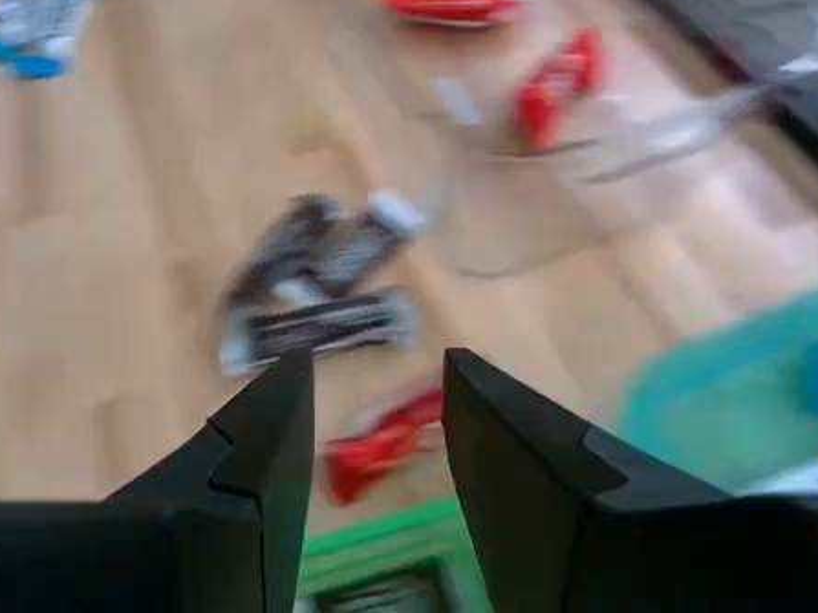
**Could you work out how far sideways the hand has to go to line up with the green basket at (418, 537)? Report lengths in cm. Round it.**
Right 2 centimeters

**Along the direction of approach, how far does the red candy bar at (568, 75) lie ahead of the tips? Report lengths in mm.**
266 millimeters

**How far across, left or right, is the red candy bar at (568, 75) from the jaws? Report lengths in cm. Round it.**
Right 12 centimeters

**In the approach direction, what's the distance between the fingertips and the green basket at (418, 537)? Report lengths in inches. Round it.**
3 inches

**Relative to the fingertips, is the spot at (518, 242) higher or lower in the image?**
Higher

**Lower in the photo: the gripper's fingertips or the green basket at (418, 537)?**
The green basket at (418, 537)

